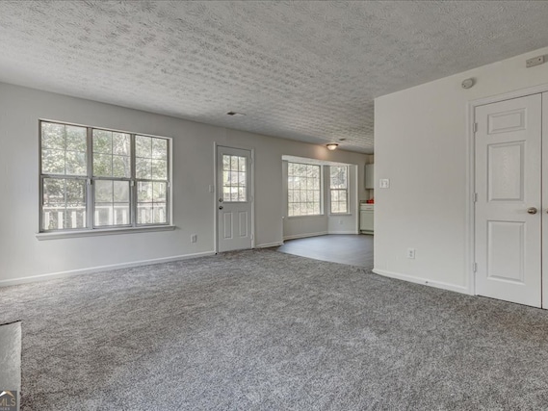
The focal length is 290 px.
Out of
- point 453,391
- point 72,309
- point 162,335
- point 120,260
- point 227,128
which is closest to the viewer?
point 453,391

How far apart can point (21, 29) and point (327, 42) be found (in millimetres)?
2560

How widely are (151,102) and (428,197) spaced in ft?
12.9

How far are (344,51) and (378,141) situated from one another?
158 cm

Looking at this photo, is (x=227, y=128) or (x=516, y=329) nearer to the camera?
(x=516, y=329)

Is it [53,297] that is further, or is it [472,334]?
[53,297]

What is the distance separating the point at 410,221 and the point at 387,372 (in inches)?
92.7

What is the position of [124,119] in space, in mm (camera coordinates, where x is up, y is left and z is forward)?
(1308, 2281, 4338)

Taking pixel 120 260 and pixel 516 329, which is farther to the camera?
pixel 120 260

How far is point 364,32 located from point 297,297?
8.36ft

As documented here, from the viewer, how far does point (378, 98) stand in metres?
4.00

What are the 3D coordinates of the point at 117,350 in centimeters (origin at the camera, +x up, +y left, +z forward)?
(-100, 108, 196)

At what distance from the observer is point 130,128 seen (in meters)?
4.40

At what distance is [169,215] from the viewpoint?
4892 millimetres

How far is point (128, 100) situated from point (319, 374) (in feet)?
13.5

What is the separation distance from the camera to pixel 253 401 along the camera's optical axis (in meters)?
1.47

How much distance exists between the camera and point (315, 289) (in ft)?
11.0

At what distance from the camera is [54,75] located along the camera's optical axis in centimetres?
319

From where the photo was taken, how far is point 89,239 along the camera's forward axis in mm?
4036

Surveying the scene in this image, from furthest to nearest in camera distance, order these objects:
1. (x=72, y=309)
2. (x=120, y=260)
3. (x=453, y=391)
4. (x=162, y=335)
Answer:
(x=120, y=260)
(x=72, y=309)
(x=162, y=335)
(x=453, y=391)

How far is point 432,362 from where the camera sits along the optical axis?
6.08ft

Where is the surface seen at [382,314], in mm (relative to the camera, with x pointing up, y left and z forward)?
(-978, -974, 2639)

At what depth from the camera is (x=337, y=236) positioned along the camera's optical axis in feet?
26.9
